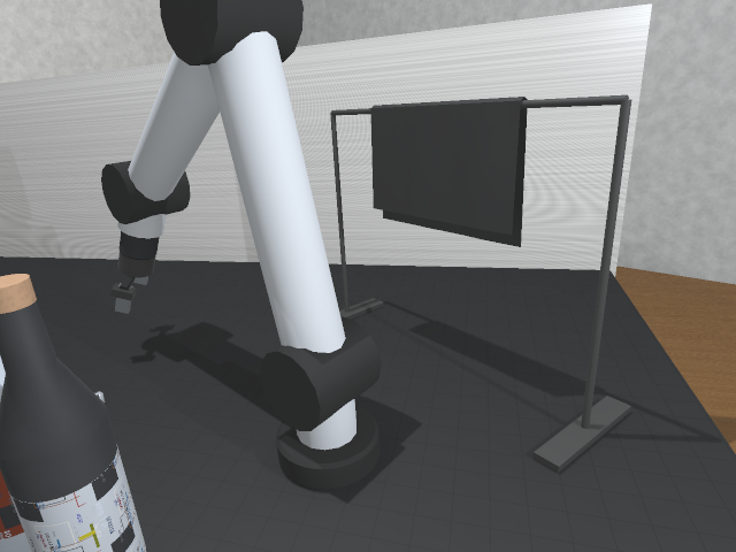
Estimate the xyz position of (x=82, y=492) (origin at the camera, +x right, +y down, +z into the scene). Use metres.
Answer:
(-0.205, 0.156, 0.329)

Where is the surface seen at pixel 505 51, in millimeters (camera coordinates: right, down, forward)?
(270, -446, 983)

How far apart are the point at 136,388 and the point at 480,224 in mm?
562

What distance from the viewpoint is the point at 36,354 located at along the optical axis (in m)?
0.309

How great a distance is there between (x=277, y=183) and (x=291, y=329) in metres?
0.148

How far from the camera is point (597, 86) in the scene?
97.4 cm

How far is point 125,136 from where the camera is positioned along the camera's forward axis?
122.4 centimetres

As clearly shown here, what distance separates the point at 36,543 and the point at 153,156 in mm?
447

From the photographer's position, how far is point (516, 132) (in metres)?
0.547

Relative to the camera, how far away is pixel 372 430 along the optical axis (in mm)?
557

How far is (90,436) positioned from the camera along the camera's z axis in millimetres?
329

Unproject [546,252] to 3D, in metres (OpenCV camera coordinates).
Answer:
(0.394, -0.052, 1.107)

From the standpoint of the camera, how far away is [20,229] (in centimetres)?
141.5

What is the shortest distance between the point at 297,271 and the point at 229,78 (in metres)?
0.190

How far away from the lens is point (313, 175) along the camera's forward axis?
45.49 inches

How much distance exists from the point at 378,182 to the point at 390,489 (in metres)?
0.433

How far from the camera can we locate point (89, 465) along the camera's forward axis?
330mm
